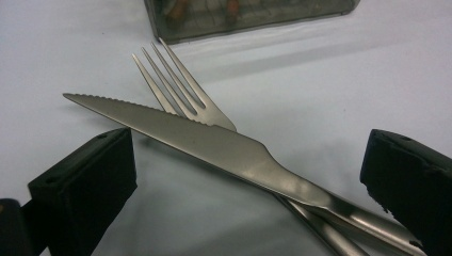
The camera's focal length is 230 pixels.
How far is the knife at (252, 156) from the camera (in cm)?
10.1
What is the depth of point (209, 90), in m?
0.14
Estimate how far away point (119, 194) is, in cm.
7.6
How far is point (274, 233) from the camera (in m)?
0.10
